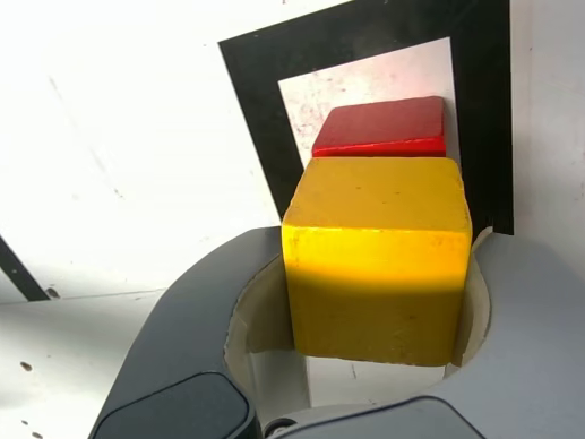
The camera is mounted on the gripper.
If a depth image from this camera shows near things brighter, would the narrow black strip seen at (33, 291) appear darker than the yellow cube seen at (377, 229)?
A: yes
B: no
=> A: yes
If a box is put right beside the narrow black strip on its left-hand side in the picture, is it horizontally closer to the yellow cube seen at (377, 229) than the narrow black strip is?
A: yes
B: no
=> B: no
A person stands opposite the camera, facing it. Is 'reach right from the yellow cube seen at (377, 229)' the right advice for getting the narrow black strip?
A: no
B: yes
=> B: yes
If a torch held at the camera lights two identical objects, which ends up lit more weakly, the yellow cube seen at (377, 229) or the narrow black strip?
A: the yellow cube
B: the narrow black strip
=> B: the narrow black strip
